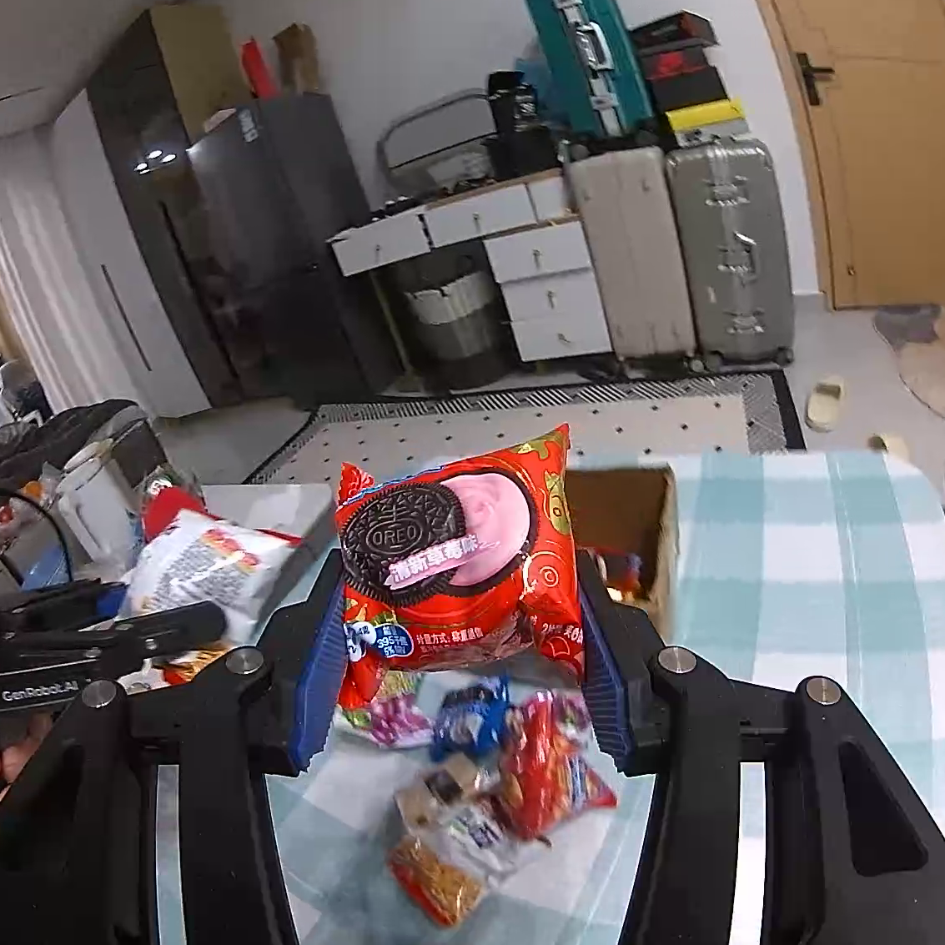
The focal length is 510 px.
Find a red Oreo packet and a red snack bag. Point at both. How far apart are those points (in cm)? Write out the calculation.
Red Oreo packet: pixel (459, 555), depth ≈ 10.1 cm
Red snack bag: pixel (548, 777), depth ≈ 26.1 cm
Difference in the image plane ≈ 19.3 cm
Depth difference = 26.1 - 10.1 = 16.0 cm
Total distance = √(difference in the image plane² + depth difference²) = √(19.3² + 16.0²) = 25.1 cm
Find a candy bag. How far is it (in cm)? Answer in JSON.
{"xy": [469, 724], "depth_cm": 34.3}
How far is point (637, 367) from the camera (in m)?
1.859
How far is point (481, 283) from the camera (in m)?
2.068
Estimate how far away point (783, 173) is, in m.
1.635
